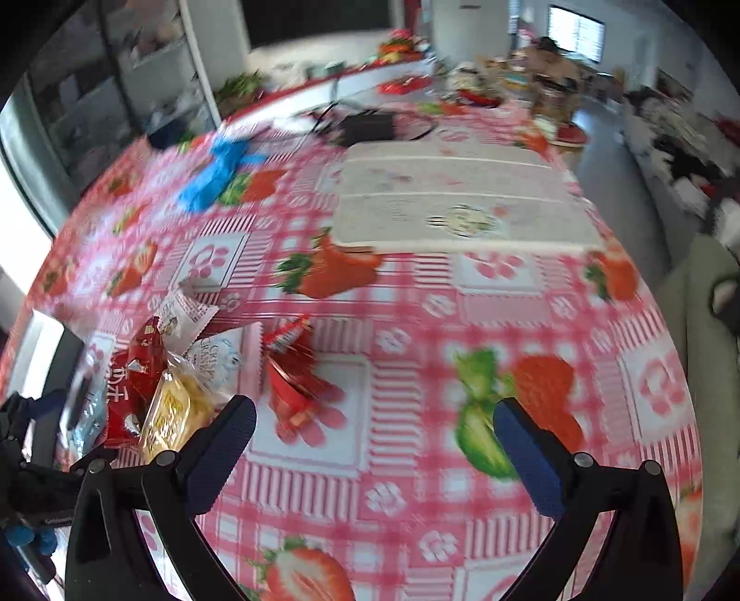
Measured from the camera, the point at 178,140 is 114 centimeters away.
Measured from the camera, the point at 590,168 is 129 centimeters away.
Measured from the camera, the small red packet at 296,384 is 14 centimeters away.
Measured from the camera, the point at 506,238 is 20 centimeters away.
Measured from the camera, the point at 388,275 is 20 centimeters away.
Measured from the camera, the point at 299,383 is 14 centimeters away.
